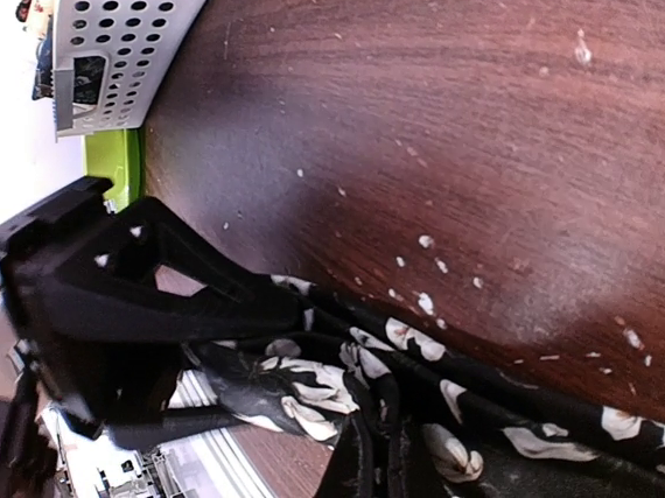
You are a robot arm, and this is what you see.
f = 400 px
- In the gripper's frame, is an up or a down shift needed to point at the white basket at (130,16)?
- Move the gripper up.
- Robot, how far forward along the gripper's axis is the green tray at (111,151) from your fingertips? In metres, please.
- 0.247 metres ahead.
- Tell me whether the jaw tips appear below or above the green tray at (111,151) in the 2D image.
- In the 2D image, the jaw tips are below the green tray at (111,151).
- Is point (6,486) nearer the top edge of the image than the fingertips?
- No.
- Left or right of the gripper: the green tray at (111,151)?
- The answer is left.
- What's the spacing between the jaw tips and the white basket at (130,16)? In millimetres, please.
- 219 millimetres.
